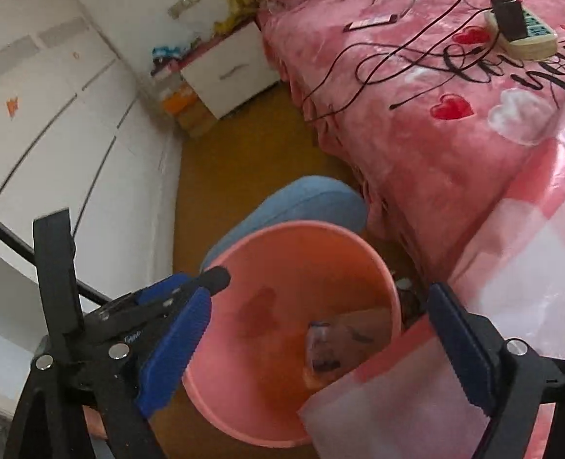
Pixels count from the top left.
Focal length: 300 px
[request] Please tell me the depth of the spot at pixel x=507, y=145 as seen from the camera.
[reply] 22.9 centimeters
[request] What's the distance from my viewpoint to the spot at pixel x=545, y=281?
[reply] 9.0 centimeters
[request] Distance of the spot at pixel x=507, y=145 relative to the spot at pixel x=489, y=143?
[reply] 1.9 centimeters
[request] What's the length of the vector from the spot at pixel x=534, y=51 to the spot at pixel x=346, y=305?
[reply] 46.5 centimeters
